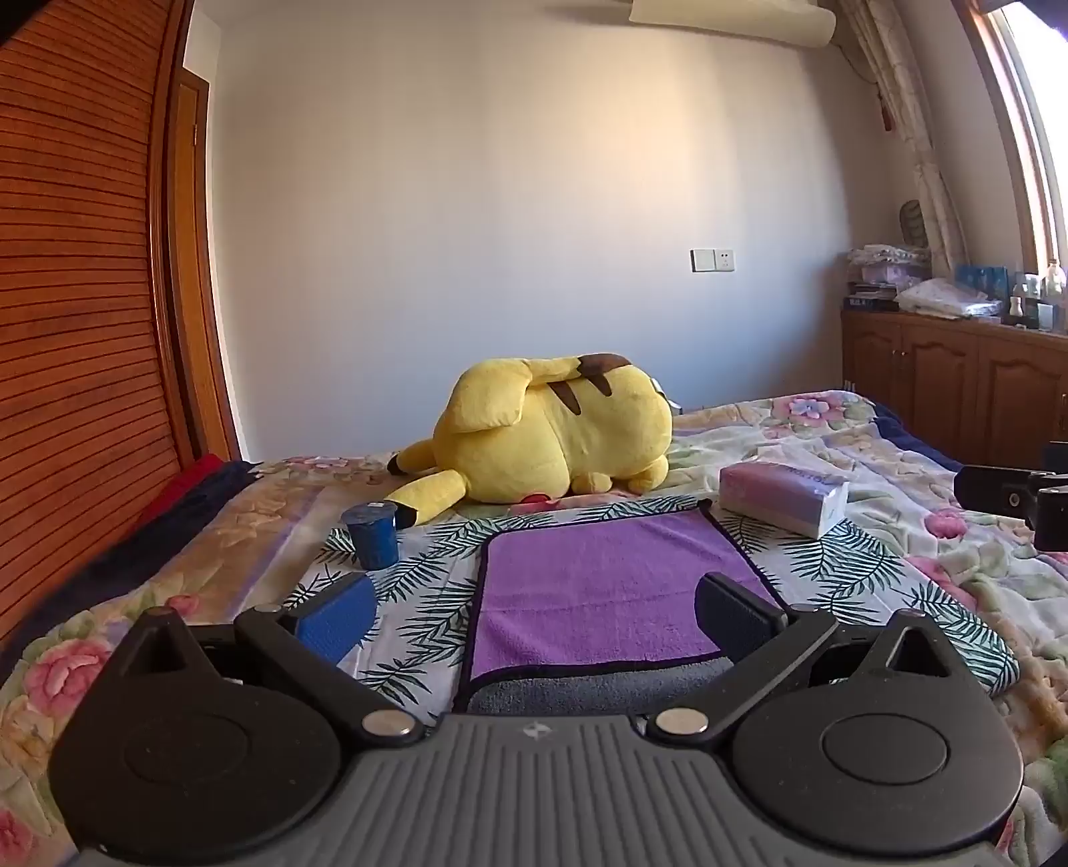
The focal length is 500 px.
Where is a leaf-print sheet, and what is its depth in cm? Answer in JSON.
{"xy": [426, 566], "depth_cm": 54.9}
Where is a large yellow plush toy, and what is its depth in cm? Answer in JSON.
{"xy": [553, 434], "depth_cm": 74.6}
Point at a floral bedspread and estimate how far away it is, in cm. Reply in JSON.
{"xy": [934, 481], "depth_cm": 62.4}
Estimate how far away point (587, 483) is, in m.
0.763
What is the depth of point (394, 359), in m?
1.691
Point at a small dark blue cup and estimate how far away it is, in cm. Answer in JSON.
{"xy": [371, 534], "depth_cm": 53.0}
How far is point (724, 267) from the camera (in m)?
1.631
